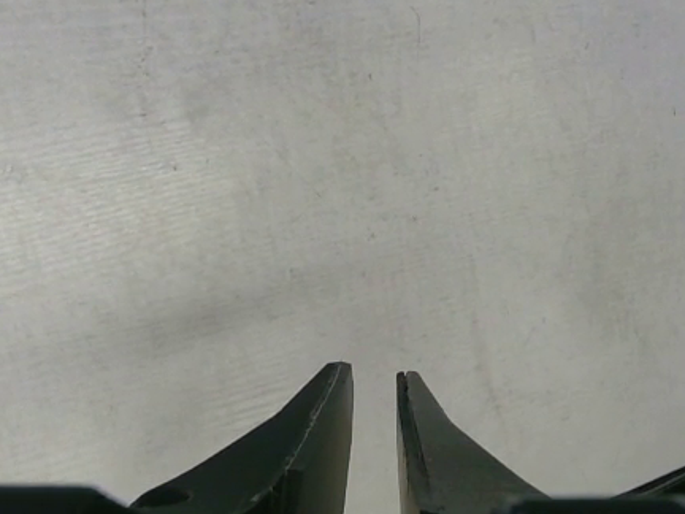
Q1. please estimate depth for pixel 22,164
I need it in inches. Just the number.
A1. 11.0

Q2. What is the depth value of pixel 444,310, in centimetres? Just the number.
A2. 33.0

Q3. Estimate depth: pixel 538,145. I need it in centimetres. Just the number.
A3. 34.5

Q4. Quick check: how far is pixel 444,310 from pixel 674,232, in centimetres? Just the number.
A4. 16.1

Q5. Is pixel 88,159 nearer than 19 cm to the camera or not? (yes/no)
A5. no

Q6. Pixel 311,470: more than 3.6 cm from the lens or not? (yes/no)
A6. yes

